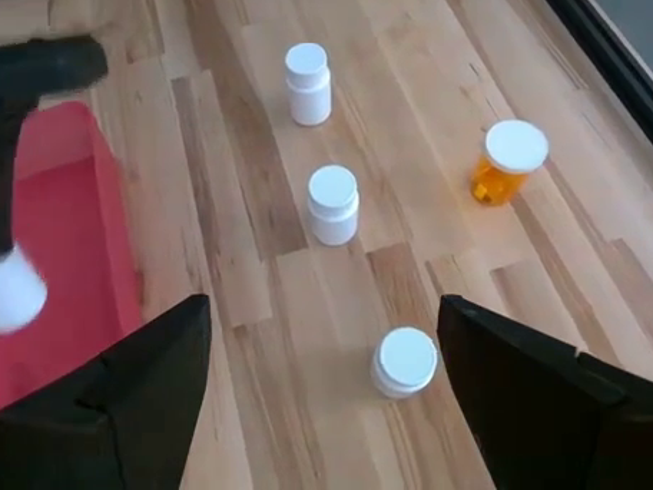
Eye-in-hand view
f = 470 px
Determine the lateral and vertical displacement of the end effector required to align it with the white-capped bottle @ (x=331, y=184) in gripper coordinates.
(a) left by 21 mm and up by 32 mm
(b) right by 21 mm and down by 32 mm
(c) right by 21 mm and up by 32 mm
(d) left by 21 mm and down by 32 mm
(b) right by 21 mm and down by 32 mm
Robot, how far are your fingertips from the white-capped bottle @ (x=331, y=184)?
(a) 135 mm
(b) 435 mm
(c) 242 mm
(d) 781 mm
(c) 242 mm
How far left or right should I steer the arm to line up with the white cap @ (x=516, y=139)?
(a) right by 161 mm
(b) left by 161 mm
(a) right by 161 mm
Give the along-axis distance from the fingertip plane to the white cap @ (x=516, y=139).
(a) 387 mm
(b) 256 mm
(b) 256 mm
